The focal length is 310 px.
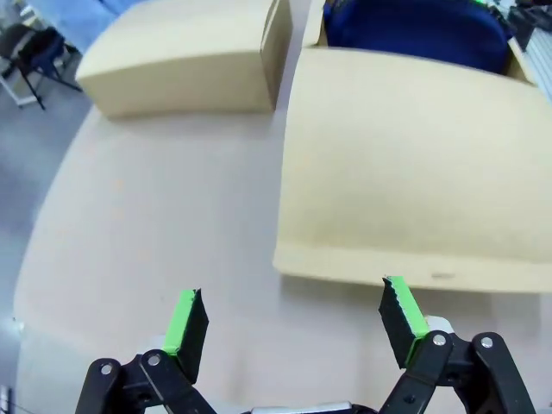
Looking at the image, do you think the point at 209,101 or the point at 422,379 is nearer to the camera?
the point at 422,379

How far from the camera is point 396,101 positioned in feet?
0.721

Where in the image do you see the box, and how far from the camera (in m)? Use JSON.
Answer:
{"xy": [405, 155], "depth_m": 0.203}

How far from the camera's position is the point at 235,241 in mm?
276

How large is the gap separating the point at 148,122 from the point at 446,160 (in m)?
0.331

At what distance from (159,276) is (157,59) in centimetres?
21.7

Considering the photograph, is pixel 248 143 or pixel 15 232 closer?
pixel 248 143

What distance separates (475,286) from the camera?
0.166m

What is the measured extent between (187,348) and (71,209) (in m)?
0.309

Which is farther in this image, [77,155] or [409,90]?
[77,155]

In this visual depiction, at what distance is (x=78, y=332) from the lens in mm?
254

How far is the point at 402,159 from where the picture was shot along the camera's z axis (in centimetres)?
20.3

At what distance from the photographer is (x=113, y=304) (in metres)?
0.263

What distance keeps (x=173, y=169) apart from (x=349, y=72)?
0.202 metres

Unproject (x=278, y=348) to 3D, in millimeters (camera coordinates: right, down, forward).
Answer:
(2, 109, 232)

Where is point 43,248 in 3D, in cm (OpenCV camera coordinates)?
(-28.1, 4.5, 30.4)

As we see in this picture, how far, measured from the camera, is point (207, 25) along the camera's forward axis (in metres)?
0.293

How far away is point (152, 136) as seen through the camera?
1.140 feet
